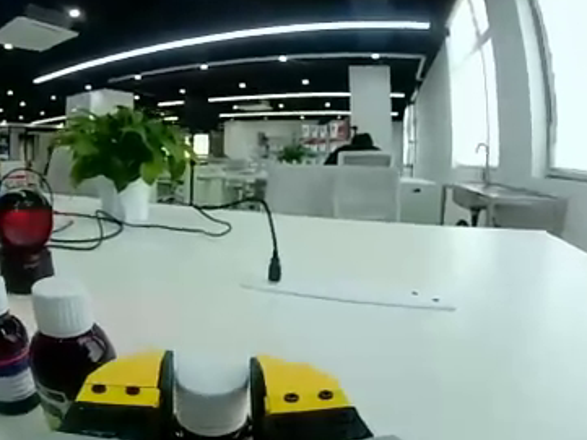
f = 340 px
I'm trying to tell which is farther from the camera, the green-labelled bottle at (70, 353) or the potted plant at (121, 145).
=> the potted plant
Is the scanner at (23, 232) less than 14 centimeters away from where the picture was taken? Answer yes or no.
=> no
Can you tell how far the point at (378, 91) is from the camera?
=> 510.2 centimeters
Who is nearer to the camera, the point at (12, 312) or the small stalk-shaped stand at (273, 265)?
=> the point at (12, 312)
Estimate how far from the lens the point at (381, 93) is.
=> 510.3 centimeters
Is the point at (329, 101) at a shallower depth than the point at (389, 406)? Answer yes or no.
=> no
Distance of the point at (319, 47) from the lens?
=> 451.3 centimeters
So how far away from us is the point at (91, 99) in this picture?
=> 393.4 centimeters
